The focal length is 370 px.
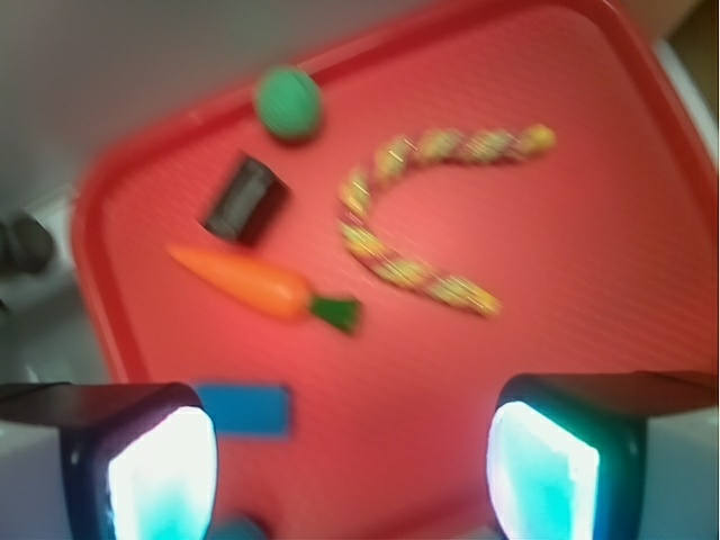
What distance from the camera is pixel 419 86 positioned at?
246 millimetres

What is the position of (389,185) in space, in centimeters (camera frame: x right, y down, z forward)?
(3.1, -5.9, 24.0)

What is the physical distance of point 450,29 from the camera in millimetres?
243

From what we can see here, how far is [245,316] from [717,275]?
1.025ft

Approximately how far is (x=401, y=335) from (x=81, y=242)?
0.225 metres

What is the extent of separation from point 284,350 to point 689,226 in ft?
0.912

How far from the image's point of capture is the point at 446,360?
228mm

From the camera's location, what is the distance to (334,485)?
227 mm

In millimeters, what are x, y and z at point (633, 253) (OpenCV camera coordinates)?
(186, -14, 225)

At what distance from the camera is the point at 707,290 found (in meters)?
0.218

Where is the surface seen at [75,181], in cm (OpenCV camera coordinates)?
(-19.6, -6.9, 26.1)

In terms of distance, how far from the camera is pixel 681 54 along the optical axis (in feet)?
0.772

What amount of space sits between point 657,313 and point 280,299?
0.779 feet

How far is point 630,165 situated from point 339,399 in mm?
243

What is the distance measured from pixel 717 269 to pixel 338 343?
0.838 ft

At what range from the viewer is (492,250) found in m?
0.232

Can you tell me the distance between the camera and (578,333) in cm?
22.3

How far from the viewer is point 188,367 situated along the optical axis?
0.793 feet
